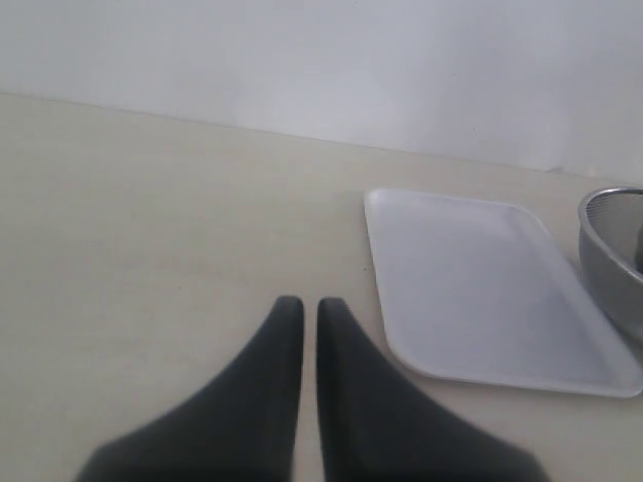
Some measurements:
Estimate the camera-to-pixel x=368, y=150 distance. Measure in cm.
roughly 67.2 centimetres

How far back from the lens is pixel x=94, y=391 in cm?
roughly 30.9 centimetres

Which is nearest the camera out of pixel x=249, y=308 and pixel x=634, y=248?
pixel x=249, y=308

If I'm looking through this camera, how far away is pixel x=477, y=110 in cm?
roughly 65.9 centimetres

